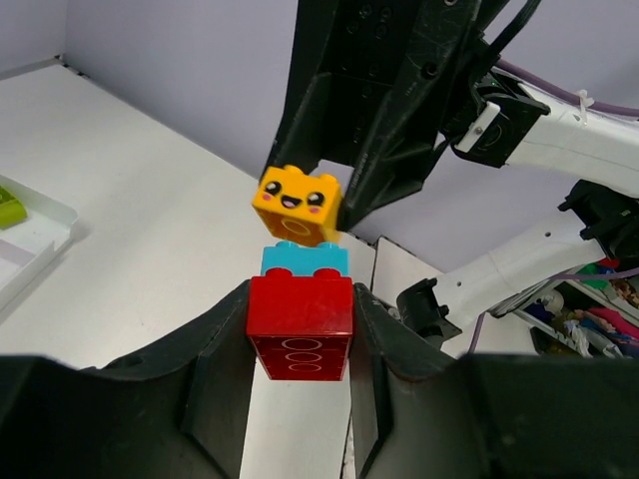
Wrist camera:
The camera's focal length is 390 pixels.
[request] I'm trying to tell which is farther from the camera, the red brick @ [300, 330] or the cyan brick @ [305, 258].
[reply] The cyan brick.
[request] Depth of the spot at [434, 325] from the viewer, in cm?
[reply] 50.8 centimetres.
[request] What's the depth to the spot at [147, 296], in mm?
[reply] 486 millimetres.
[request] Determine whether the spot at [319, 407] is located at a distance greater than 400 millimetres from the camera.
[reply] Yes.
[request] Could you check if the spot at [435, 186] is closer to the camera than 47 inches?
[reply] Yes.
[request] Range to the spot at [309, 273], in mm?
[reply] 133 millimetres.
